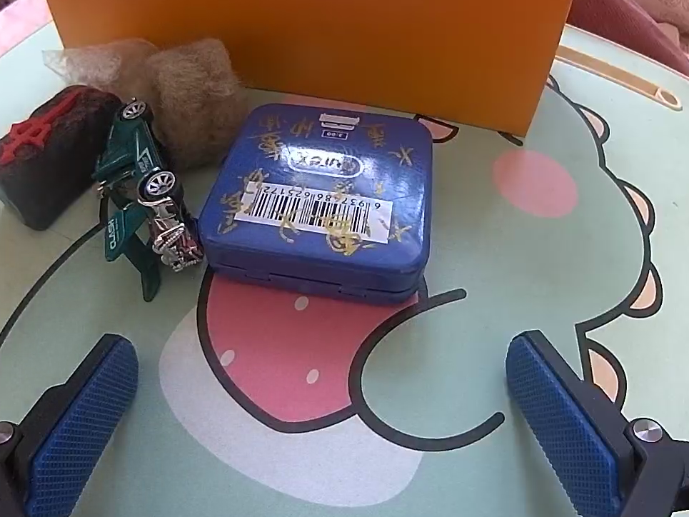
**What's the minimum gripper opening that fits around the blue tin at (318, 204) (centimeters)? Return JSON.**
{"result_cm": 6.3}

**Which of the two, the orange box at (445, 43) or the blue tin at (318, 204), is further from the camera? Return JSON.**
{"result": "orange box"}

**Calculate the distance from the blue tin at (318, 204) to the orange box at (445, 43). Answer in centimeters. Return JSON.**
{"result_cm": 7.5}

